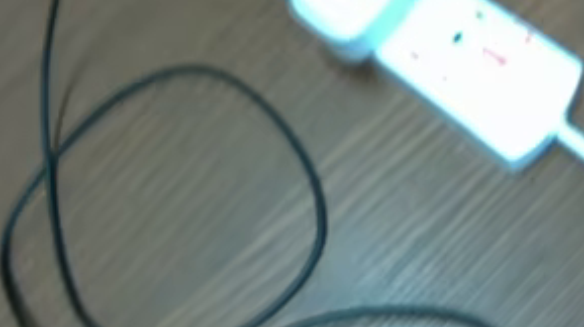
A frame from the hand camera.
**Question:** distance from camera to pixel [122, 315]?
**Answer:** 38.4 cm

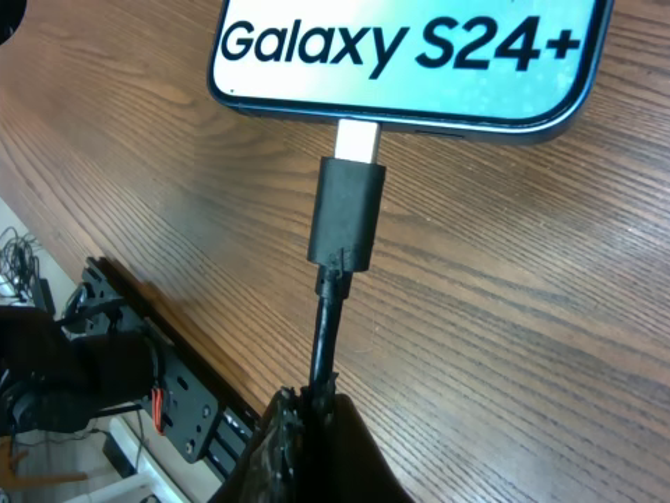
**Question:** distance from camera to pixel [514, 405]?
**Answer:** 26.9 cm

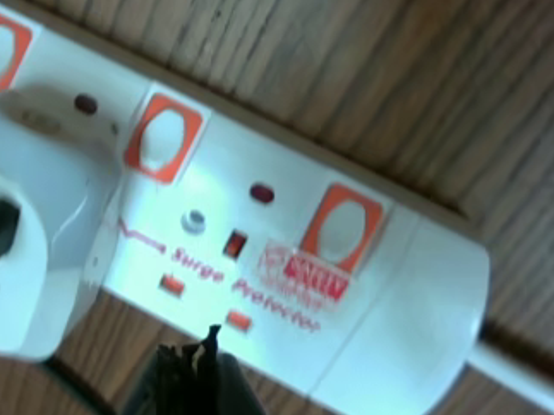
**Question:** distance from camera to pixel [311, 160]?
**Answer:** 15.4 cm

